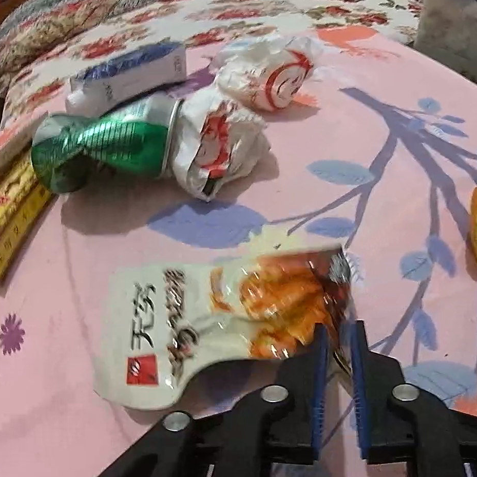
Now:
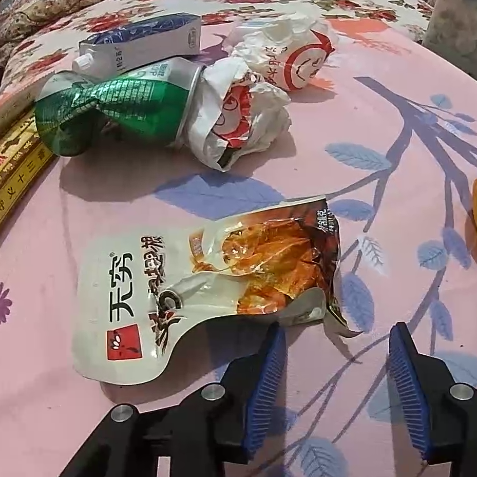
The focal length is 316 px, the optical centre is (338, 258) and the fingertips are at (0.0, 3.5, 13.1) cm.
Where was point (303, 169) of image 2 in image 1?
[286, 190]
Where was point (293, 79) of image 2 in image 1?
[274, 100]
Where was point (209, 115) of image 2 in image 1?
[190, 148]
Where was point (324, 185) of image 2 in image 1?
[306, 205]
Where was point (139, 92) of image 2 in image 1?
[121, 134]
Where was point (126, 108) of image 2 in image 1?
[112, 150]
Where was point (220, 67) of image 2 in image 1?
[197, 100]
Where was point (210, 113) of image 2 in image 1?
[191, 145]
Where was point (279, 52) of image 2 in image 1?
[258, 74]
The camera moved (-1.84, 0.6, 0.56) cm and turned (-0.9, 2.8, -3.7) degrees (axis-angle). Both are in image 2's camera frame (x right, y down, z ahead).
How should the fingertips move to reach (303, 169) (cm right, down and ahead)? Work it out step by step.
In image 1: (286, 190)
Lens distortion: small
Without the rotation = (286, 190) rotated by (0.9, -2.8, 3.7) degrees = (275, 180)
Shift in x = 275 − 303 = -28 px
Pixels from centre = 275 − 338 = -63 px
Depth = (focal length × move right − pixels from centre × move ahead) / shift = (316 × (-1.84) − (-63) × 0.56) / (-28) = (-581.44 − (-35.28)) / (-28) = -546.16 / (-28) = 19.5 cm
Right of the camera ≈ -2.2 cm
Down from the camera ≈ -5.7 cm
Offset = (right, down, depth) − fingertips = (-2.2, -5.7, 19.5) − (0.0, 3.5, 13.1) = (-2.2, -9.2, 6.4) cm
Would closing now pinch that exact spot? no
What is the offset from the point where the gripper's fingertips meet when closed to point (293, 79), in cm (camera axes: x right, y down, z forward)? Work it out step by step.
In image 1: (274, 100)
Lens distortion: large, but it mostly cancels out here
Without the rotation = (274, 100) rotated by (0.9, -2.8, 3.7) degrees = (268, 88)
Shift in x = 268 − 293 = -25 px
Pixels from centre = 268 − 338 = -70 px
Depth = (focal length × move right − pixels from centre × move ahead) / shift = (316 × (-1.84) − (-70) × 0.56) / (-25) = (-581.44 − (-39.2)) / (-25) = -542.24 / (-25) = 21.7 cm
Right of the camera ≈ -3.5 cm
Down from the camera ≈ -14.0 cm
Offset = (right, down, depth) − fingertips = (-3.5, -14.0, 21.7) − (0.0, 3.5, 13.1) = (-3.5, -17.5, 8.6) cm
Would closing now pinch that exact spot? no
